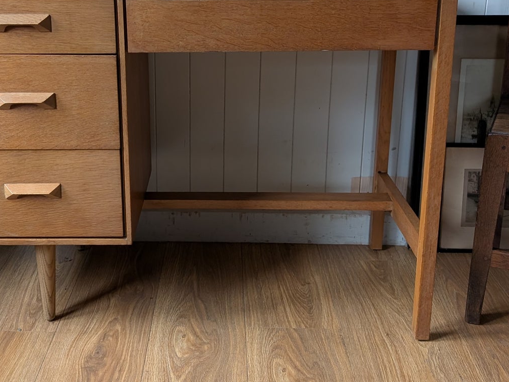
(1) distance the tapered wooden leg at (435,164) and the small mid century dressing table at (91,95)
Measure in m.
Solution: About 0.71 meters
